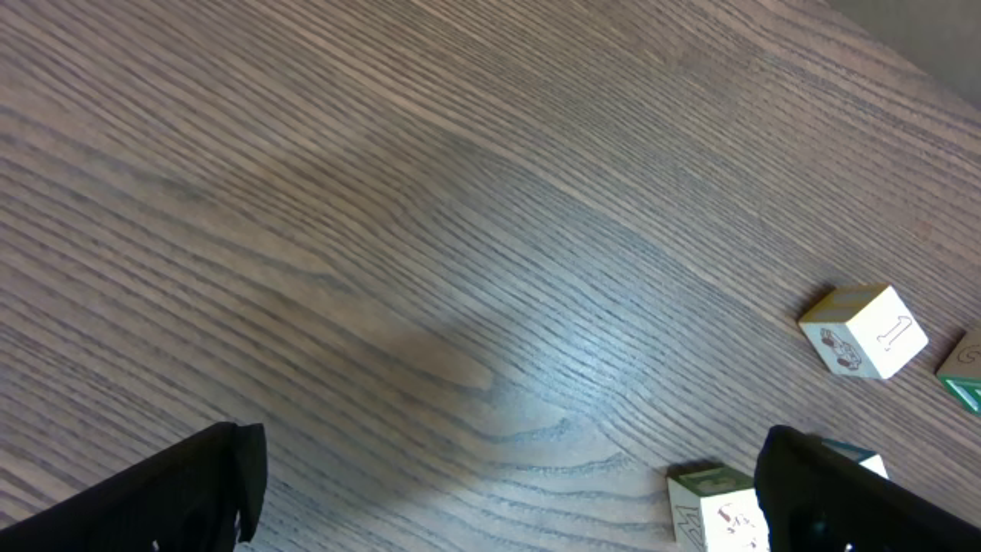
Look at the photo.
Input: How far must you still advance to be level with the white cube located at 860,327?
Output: 11 cm along the approach axis.
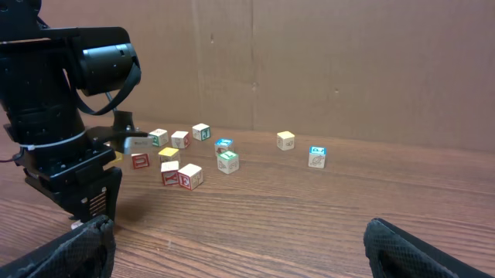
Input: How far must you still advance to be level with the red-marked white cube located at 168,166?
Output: 30 cm along the approach axis.
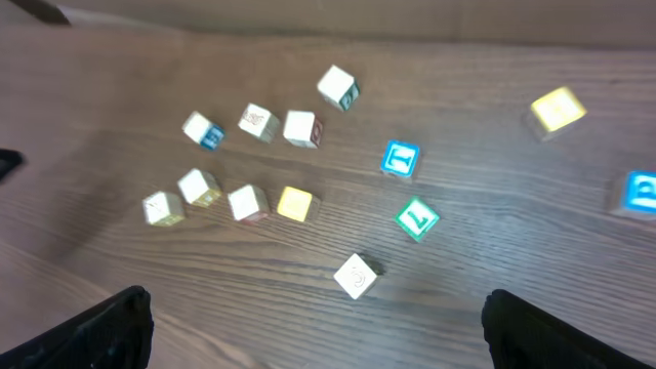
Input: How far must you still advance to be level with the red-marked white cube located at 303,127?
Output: 27 cm along the approach axis.
